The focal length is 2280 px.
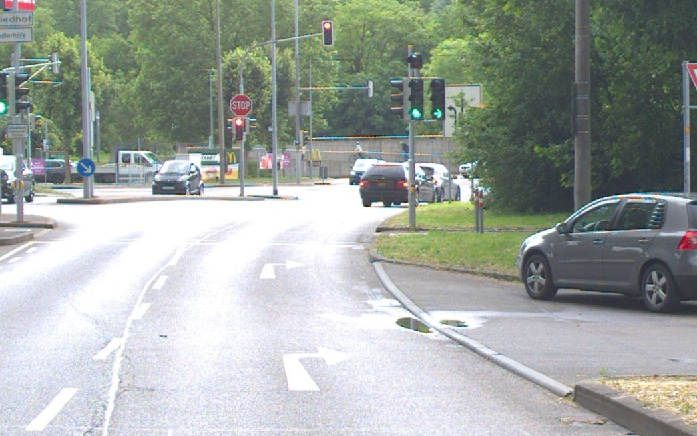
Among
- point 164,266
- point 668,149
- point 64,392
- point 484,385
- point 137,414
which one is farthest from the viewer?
point 668,149

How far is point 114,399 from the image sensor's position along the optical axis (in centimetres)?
1741

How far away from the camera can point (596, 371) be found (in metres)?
19.9

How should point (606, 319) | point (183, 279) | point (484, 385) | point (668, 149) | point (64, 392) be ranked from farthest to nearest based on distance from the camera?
1. point (668, 149)
2. point (183, 279)
3. point (606, 319)
4. point (484, 385)
5. point (64, 392)

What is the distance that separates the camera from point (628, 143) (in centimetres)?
5636

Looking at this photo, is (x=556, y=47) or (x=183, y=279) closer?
(x=183, y=279)

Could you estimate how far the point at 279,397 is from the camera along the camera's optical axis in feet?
57.7

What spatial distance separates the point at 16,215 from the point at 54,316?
25.8m

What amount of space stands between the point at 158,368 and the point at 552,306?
970 cm

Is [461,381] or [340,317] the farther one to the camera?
[340,317]

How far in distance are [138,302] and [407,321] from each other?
414 cm

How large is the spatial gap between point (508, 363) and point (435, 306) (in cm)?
734

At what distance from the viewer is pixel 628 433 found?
15.4 meters

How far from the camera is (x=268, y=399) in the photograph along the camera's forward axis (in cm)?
1749

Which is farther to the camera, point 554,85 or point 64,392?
point 554,85

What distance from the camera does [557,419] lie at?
16277 millimetres

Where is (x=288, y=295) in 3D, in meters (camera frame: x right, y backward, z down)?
(-0.82, -31.15, 1.04)

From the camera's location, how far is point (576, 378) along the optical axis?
19.2 metres

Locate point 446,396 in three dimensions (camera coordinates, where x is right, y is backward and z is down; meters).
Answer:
(0.77, -17.97, 1.40)

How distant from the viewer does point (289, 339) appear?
23832 mm

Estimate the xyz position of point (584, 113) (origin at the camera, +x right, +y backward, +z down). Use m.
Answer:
(5.93, -57.20, -2.61)

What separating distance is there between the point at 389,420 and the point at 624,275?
1334cm

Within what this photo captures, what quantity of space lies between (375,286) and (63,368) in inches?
539
